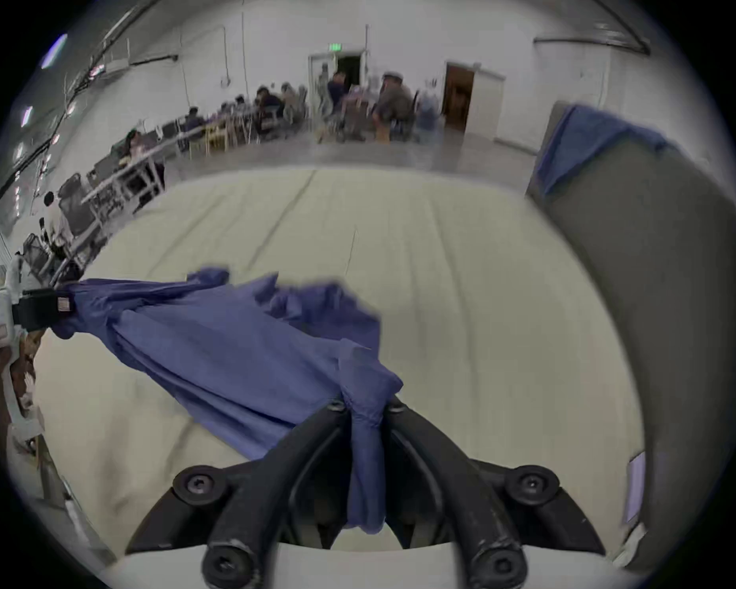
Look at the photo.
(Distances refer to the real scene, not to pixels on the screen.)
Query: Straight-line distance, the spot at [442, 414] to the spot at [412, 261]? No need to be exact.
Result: 12 inches
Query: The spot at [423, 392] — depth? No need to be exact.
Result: 11 inches
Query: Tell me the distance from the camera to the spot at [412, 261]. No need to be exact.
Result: 18 inches
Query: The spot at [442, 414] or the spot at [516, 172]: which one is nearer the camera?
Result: the spot at [442, 414]
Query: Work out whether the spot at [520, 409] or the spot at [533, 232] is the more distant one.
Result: the spot at [533, 232]
